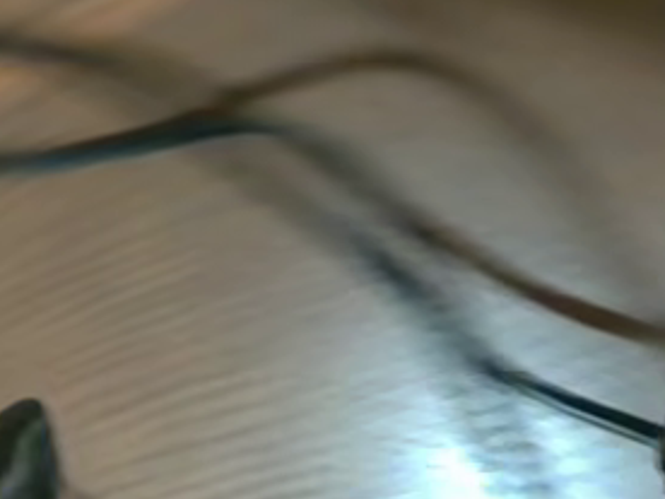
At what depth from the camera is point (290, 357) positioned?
200 mm

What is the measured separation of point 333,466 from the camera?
203mm

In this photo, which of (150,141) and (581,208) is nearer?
(581,208)

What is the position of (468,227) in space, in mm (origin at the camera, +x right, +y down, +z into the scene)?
(31, -5, 178)

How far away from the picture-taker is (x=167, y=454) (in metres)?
0.22

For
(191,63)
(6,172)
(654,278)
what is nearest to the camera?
(654,278)

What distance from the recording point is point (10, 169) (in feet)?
0.70

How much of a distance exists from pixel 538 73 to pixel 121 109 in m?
0.10

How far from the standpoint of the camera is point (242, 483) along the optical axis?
8.37 inches

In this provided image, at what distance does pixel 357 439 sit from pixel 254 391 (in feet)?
0.10

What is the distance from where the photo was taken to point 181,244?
7.97 inches

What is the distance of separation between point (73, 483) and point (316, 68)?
0.14 meters

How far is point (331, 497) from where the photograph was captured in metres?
0.20

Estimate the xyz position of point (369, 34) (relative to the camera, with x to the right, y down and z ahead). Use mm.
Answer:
(9, -49, 175)

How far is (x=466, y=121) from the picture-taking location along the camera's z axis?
17.2 centimetres

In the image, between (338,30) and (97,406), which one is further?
(97,406)

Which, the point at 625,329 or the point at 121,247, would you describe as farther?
the point at 121,247

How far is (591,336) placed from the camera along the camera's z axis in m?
0.17

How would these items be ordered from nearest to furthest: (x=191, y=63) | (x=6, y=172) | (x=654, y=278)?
(x=654, y=278) → (x=191, y=63) → (x=6, y=172)

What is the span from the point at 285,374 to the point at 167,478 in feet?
0.16

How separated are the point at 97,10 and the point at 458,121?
0.10 meters

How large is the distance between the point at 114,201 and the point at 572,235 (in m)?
0.12

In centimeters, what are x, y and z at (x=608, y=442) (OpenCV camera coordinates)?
(6.2, 4.3, 17.9)
